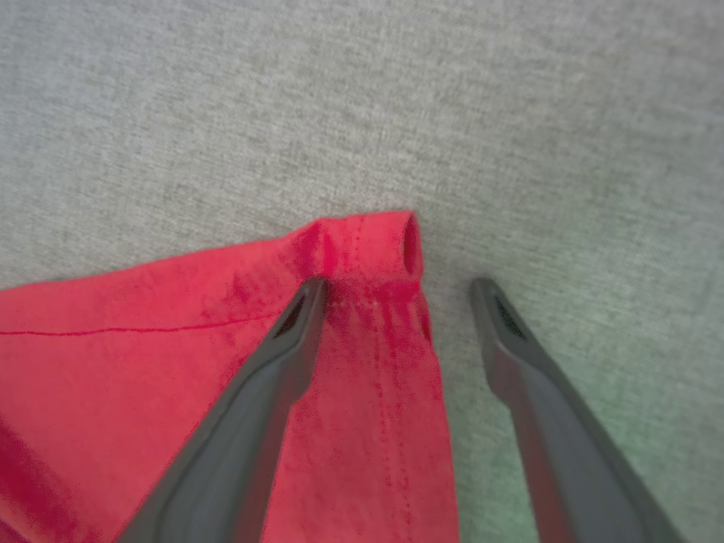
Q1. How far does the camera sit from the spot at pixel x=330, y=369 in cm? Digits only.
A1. 10.2

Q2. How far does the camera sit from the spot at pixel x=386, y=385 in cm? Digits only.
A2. 9.8

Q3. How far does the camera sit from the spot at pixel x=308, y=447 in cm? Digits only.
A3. 10.7

